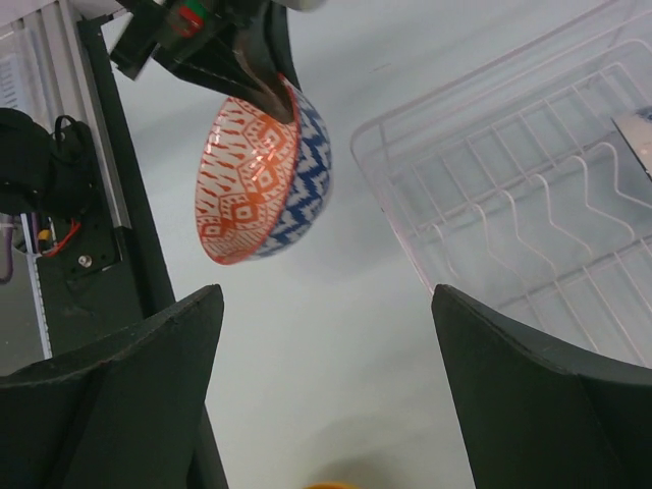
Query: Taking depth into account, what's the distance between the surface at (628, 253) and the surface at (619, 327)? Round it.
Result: Roughly 7 cm.
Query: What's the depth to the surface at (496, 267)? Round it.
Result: I'd say 40 cm.
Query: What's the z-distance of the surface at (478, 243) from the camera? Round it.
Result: 41 cm or so.
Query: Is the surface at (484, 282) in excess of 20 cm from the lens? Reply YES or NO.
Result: YES
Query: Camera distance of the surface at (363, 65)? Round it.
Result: The camera is 47 cm from the surface at (363, 65).
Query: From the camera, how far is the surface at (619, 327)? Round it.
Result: About 37 cm from the camera.
